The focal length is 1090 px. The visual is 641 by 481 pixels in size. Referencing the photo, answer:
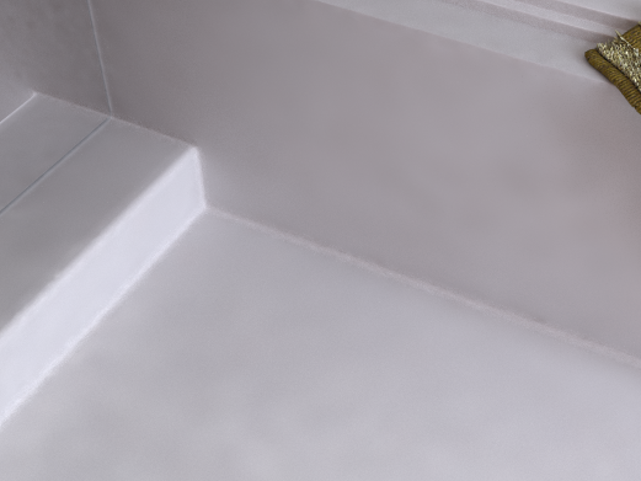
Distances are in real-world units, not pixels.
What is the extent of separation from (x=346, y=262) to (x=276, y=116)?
0.87 ft

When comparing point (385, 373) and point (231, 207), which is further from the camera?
point (231, 207)

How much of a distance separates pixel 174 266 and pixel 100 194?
0.53 feet

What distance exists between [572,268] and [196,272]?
1.94ft

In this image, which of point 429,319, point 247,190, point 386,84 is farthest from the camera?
point 247,190

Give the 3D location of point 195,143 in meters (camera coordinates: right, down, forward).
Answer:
(-0.20, -0.15, 1.76)

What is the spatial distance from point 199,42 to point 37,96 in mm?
251

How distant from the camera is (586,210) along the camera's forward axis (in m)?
1.44

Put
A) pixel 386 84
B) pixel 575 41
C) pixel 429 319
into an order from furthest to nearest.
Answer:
1. pixel 429 319
2. pixel 386 84
3. pixel 575 41

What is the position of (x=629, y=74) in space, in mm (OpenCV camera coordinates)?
(372, -201, 1296)

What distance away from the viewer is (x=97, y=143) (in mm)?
1774

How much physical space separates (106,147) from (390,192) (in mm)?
474

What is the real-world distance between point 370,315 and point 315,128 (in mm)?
293

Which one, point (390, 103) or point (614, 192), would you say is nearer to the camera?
point (614, 192)

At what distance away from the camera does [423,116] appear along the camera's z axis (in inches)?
58.5

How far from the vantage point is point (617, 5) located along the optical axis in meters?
1.37

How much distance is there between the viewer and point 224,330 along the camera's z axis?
1.64m

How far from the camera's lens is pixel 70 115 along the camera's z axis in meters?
1.72

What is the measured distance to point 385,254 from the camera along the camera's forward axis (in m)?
1.70

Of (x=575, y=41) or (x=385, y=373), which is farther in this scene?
(x=385, y=373)

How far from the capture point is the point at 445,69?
4.65 feet

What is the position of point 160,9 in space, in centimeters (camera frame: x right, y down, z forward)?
(-23, -33, 161)

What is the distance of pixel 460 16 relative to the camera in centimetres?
142
